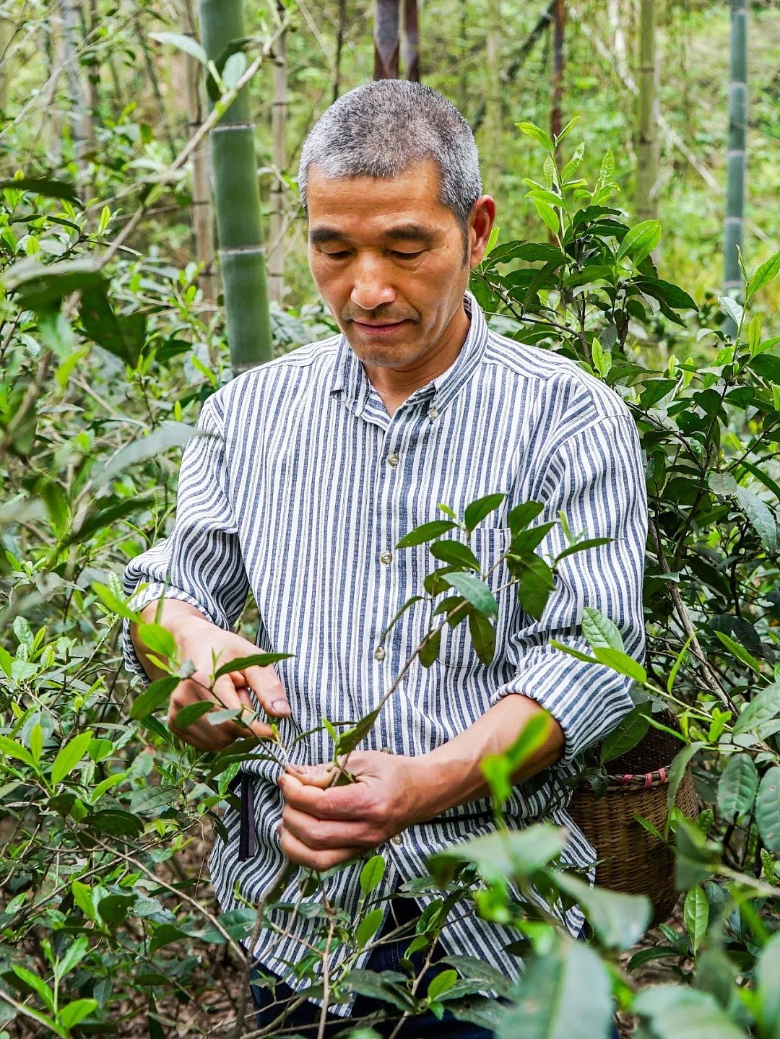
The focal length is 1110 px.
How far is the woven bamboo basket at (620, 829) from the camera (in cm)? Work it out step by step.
Edges: (653, 728), (653, 925)
True size ~ 28.4 cm
Apparent size = 925 - 728 = 197 px
Depth = focal length * true size / apparent size = 1110 * 28.4 / 197 = 160.0 cm
